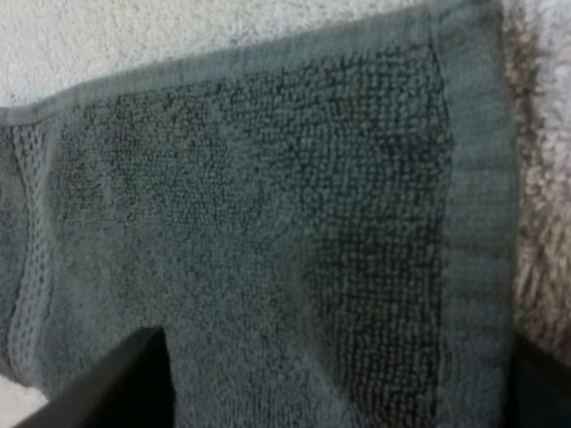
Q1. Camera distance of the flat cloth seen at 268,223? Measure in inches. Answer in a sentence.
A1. The estimated depth of the flat cloth seen at 268,223 from the camera is 5.3 inches.

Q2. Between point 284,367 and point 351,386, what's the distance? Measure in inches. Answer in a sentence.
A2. As the crow flies, point 284,367 to point 351,386 is 0.9 inches.

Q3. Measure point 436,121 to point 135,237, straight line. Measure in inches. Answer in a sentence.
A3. The distance from point 436,121 to point 135,237 is 4.4 inches.

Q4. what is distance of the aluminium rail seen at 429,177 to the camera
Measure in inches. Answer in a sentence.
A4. This photo doesn't show any aluminium rail.

